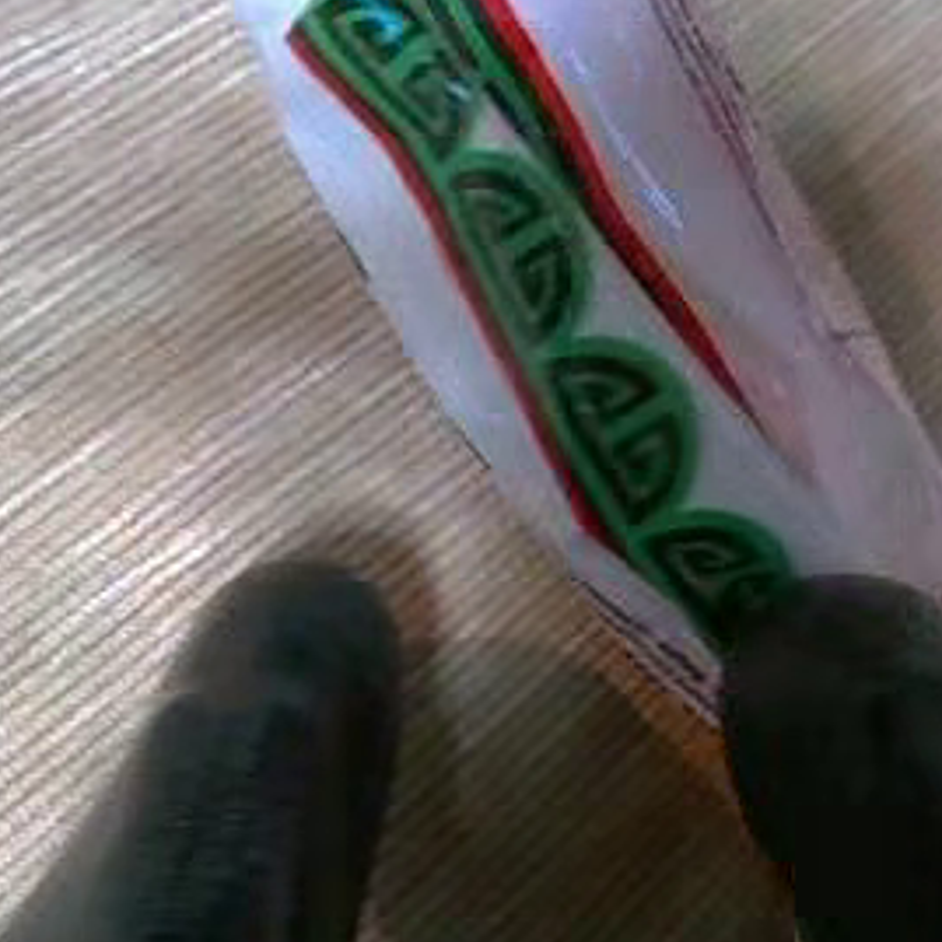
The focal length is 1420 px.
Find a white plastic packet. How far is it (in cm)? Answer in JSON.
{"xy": [516, 120], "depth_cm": 10.4}
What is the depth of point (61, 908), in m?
0.075
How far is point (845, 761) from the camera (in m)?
0.083
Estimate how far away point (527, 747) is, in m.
0.109
